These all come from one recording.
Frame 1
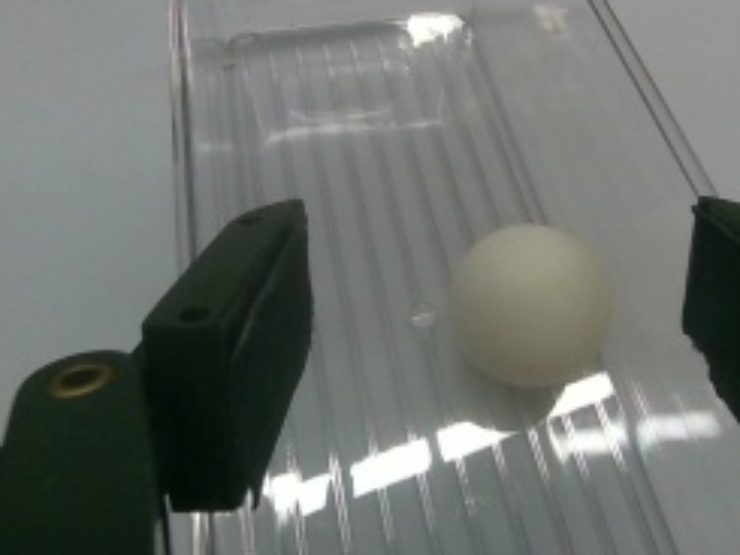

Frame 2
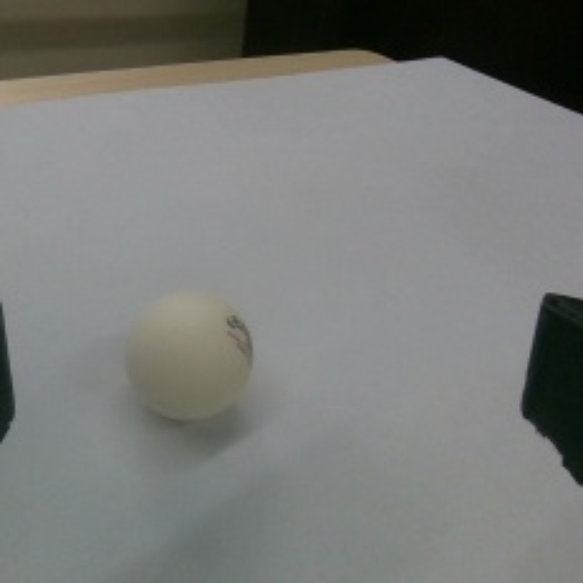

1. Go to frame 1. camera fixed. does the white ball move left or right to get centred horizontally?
left
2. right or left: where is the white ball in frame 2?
left
